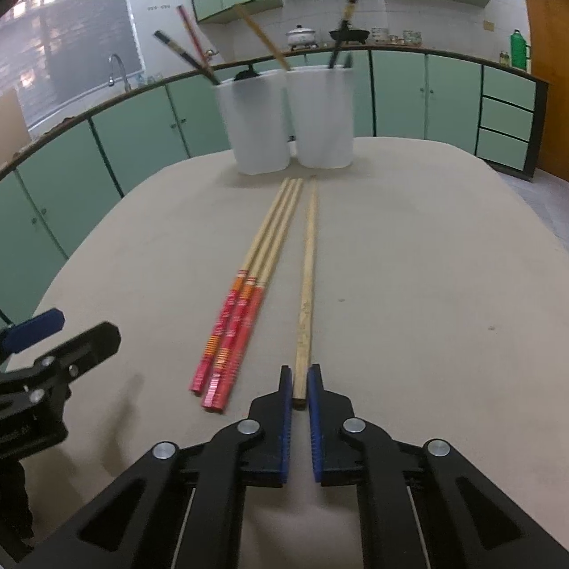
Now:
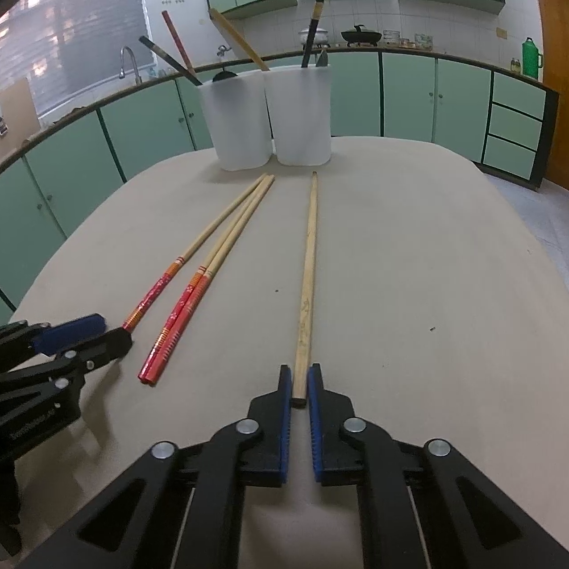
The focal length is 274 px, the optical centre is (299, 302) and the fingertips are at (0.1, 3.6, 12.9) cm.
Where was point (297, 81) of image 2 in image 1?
[322, 82]
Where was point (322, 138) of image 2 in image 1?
[345, 139]
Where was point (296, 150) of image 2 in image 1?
[319, 152]
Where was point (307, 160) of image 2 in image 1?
[330, 162]
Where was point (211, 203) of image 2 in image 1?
[238, 209]
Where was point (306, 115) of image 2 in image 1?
[331, 117]
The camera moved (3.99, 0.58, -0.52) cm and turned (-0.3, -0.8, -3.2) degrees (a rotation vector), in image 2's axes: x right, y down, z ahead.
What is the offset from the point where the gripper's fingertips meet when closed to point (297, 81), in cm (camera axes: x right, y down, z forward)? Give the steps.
Match in image 1: (322, 82)
Lens distortion: too large to triangulate
Estimated depth ≈ 20.8 cm
Right of the camera ≈ -0.1 cm
Down from the camera ≈ -22.0 cm
Offset = (right, down, depth) − fingertips = (-0.1, -22.0, 20.8) − (0.1, 3.6, 12.9) = (-0.2, -25.6, 7.9) cm
Between the fingers? no
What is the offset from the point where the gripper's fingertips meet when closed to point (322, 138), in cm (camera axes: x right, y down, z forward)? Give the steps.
Match in image 1: (345, 139)
Lens distortion: too large to triangulate
Estimated depth ≈ 26.8 cm
Right of the camera ≈ 2.7 cm
Down from the camera ≈ -18.5 cm
Offset = (right, down, depth) − fingertips = (2.7, -18.5, 26.8) − (0.1, 3.6, 12.9) = (2.6, -22.1, 13.9) cm
Between the fingers? no
